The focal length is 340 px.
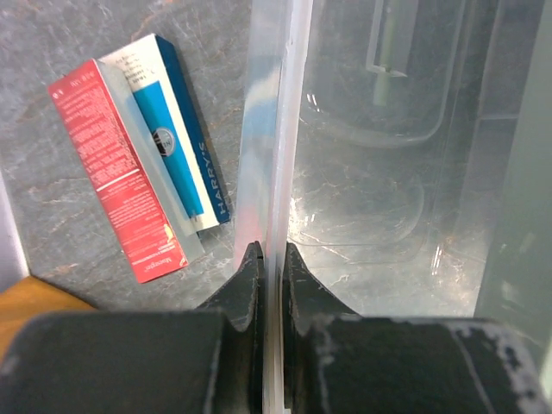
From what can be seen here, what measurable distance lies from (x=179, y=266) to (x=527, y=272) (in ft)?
0.998

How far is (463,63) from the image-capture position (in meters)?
0.300

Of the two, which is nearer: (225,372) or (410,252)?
(225,372)

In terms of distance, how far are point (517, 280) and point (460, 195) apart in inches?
3.52

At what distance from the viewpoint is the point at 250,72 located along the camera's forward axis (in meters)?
0.328

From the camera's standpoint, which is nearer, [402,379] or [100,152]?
[402,379]

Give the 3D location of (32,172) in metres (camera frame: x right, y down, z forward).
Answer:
(-0.294, -0.042, 0.395)

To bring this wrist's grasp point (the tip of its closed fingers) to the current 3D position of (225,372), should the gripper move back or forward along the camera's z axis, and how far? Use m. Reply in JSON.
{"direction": "back", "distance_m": 0.110}

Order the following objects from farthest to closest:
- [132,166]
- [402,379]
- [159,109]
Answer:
[159,109]
[132,166]
[402,379]

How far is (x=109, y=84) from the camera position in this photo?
0.949ft

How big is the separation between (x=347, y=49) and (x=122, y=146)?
0.220 m

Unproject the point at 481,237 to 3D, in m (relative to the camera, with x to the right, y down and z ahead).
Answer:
(0.186, 0.027, 0.311)

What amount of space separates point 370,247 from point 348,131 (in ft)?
0.380

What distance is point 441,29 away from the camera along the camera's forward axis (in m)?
0.298

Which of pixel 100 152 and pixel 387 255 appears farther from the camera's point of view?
pixel 387 255

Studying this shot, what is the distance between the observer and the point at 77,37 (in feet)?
1.172

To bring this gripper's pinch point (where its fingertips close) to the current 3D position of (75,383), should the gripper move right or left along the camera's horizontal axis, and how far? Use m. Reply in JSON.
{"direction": "left", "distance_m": 0.017}

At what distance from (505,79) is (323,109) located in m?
0.162

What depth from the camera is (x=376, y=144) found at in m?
0.321

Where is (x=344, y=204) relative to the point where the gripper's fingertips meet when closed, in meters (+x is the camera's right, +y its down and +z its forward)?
(0.064, -0.023, 0.184)

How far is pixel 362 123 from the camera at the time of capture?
1.050ft

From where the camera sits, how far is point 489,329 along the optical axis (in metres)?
0.034

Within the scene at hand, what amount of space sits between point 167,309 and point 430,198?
30.9 cm

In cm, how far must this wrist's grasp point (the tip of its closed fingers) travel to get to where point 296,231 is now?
19.8

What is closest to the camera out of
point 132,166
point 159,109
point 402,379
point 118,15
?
point 402,379

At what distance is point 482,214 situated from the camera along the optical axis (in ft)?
1.017

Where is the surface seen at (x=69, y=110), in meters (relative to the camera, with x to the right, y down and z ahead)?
(-0.185, -0.085, 0.292)
